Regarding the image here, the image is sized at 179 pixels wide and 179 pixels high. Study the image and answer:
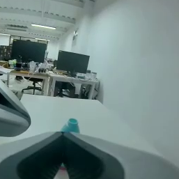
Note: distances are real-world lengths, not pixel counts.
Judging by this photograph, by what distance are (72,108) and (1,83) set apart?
1.793ft

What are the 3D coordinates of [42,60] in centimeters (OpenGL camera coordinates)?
(-81.2, 50.4, -167.5)

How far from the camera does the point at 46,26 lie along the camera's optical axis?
11.983 ft

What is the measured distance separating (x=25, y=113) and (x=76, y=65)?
185.4 cm

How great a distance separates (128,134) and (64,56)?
1617 mm

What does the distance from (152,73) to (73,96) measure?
1.78 metres

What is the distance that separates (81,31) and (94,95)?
186.5 cm

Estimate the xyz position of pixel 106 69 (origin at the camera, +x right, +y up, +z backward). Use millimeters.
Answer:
(321, 375, -1986)

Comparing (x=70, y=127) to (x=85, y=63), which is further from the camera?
(x=85, y=63)

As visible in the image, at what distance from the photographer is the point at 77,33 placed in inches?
115.92

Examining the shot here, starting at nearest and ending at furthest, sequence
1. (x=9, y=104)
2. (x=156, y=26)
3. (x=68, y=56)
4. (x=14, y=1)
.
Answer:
(x=9, y=104), (x=156, y=26), (x=68, y=56), (x=14, y=1)

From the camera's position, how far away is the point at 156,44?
111.0 centimetres

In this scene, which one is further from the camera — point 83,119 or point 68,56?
point 68,56

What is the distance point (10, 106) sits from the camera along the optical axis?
114 mm

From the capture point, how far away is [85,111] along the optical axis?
25.93 inches

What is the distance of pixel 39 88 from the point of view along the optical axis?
2.67 metres

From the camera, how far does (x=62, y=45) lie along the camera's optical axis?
447.2 cm

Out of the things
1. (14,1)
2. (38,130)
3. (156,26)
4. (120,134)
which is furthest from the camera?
(14,1)

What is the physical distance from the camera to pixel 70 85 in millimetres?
2418

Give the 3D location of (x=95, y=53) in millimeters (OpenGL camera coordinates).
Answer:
(146, 810, -2358)

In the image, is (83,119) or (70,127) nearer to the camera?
(70,127)

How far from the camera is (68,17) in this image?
375.6 cm

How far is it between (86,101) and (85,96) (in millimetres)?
1385
